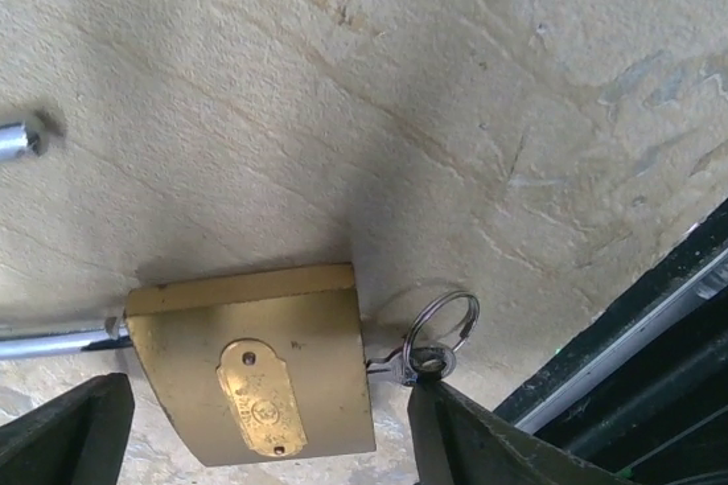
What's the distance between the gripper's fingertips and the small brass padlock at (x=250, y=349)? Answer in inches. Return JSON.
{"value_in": 1}
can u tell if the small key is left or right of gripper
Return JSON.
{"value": "right"}
